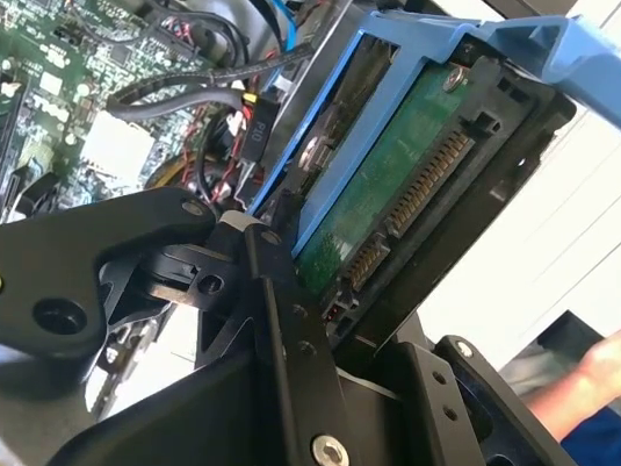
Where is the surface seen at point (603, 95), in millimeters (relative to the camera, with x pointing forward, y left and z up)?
(78, -49, 23)

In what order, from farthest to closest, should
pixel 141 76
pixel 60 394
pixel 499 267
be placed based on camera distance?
1. pixel 499 267
2. pixel 141 76
3. pixel 60 394

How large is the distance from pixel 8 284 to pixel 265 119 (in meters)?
0.110

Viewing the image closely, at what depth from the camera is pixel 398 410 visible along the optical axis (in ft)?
0.302

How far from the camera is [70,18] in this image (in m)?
0.324

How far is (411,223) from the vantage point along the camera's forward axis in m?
0.099

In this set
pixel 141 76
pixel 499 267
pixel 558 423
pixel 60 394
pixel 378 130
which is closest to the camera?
pixel 60 394

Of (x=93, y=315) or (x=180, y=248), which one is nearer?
(x=93, y=315)

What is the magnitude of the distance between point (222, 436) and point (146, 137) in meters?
0.336

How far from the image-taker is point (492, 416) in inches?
4.08

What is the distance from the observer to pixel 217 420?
68mm

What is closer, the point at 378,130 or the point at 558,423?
the point at 378,130

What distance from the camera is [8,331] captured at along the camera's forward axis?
60 mm

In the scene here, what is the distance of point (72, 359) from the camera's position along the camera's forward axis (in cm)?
6.2

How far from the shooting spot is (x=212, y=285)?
0.109 meters

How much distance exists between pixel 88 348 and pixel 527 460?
0.285ft

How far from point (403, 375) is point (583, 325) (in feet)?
2.112

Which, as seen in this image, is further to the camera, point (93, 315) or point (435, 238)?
point (435, 238)

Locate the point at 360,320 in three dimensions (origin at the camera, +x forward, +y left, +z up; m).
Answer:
(0.107, -0.012, -0.020)

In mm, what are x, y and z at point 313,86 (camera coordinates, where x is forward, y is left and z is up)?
(214, -2, 67)

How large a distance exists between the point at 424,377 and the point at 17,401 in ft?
0.237

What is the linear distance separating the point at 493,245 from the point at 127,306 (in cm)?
39.4

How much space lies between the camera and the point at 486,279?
0.447 metres
